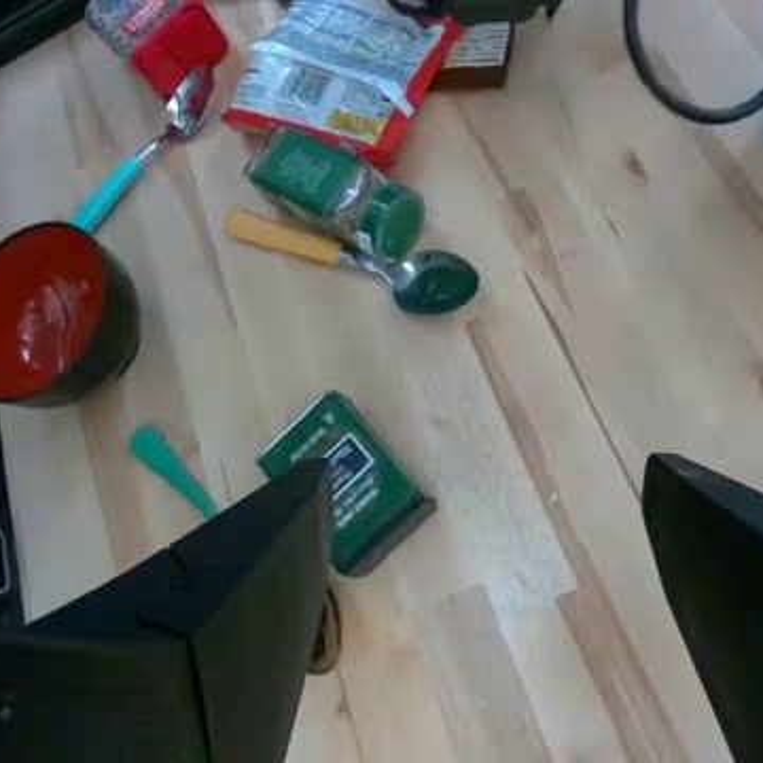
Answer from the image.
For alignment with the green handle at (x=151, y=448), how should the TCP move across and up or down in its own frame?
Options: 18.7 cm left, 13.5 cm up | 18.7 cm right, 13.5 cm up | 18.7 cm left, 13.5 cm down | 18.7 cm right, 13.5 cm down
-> 18.7 cm left, 13.5 cm down
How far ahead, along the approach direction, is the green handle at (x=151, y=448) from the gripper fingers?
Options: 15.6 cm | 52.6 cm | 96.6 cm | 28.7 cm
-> 28.7 cm
